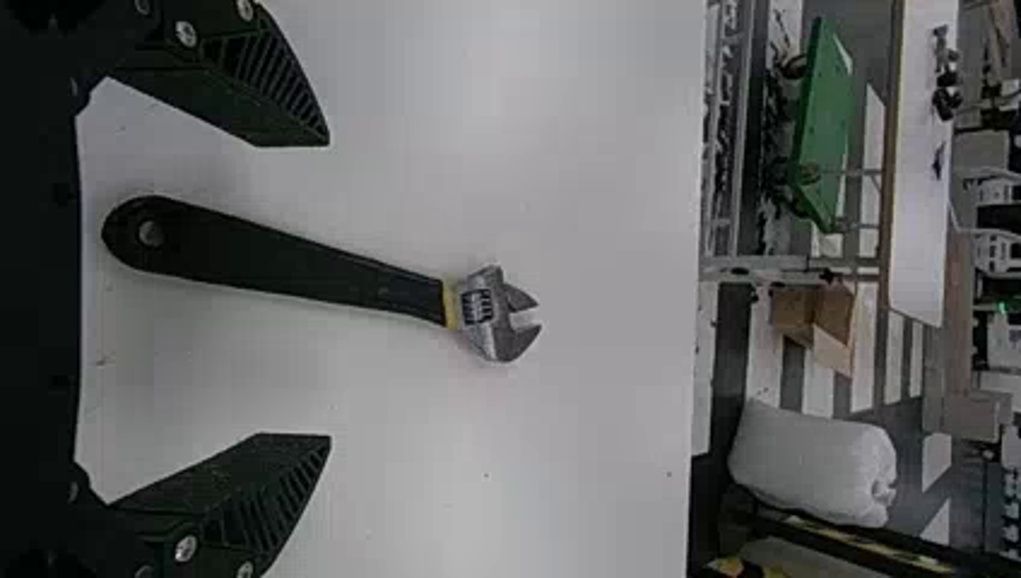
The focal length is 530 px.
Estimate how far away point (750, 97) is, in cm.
226.9
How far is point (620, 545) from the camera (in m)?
0.366
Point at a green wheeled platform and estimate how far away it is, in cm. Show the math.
Location: (827, 128)
Edge pixels: (810, 221), (835, 34)
Apparent span = sqrt((835 - 810)^2 + (221 - 34)^2) = 189 px
True span ≈ 90.6 cm
Depth = focal length * true span / apparent span = 530 * 90.6 / 189 = 254.1 cm
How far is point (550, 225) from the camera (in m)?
0.312
